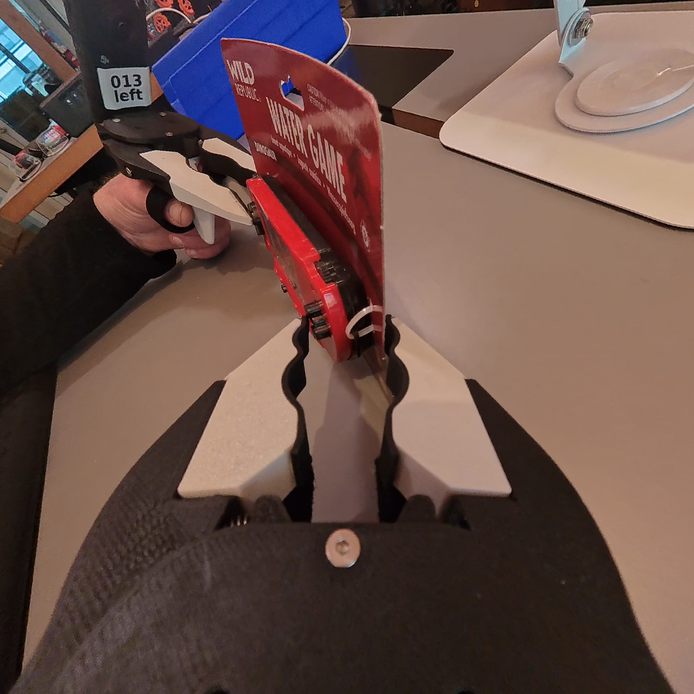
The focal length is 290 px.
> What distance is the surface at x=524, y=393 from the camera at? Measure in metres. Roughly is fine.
0.15 metres
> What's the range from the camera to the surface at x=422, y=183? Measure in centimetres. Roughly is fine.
25 centimetres
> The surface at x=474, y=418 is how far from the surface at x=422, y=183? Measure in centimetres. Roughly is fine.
24 centimetres
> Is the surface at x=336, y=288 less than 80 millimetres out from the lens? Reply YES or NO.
NO
